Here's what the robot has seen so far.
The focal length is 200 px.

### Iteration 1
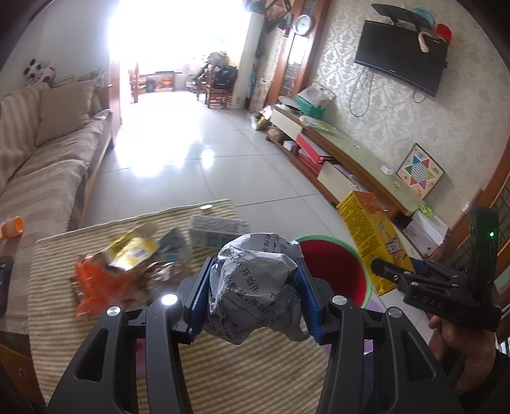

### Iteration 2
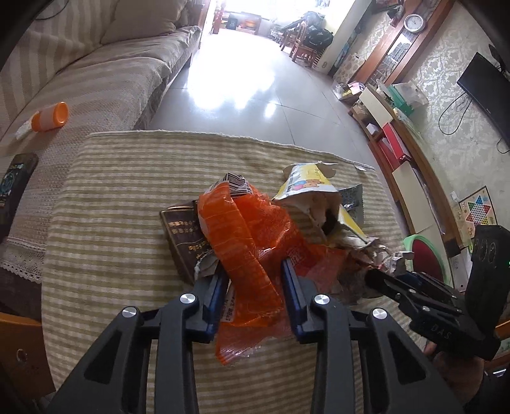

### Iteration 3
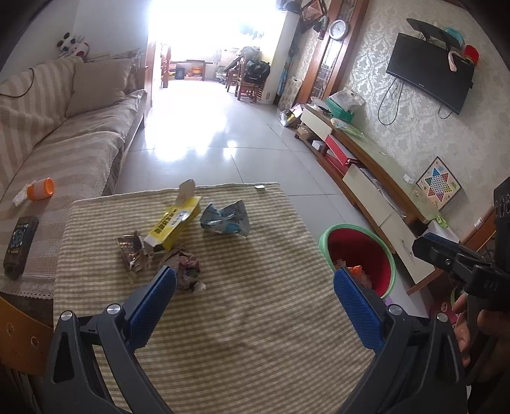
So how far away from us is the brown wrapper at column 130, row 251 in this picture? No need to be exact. The brown wrapper at column 130, row 251 sits about 272 mm away.
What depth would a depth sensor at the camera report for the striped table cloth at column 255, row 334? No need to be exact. 255 mm.
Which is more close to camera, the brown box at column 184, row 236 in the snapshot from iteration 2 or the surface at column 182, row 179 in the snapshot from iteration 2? The brown box at column 184, row 236 in the snapshot from iteration 2 is nearer.
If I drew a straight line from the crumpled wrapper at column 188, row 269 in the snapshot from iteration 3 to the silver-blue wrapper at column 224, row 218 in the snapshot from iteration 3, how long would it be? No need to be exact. Roughly 128 mm in a straight line.
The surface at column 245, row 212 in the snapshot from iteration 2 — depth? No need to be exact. The surface at column 245, row 212 in the snapshot from iteration 2 sits about 120 mm away.
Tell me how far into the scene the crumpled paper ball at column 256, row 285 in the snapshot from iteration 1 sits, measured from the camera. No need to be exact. The depth is 86 mm.
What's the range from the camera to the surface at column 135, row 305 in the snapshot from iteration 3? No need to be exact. That's 67 mm.
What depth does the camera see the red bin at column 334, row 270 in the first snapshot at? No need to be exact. Somewhere near 516 mm.
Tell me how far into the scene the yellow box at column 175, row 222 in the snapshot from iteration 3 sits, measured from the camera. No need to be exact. Estimated at 293 mm.
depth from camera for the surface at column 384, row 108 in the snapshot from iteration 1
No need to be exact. Looks like 1098 mm.
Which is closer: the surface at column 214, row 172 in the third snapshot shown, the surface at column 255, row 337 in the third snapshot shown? the surface at column 255, row 337 in the third snapshot shown
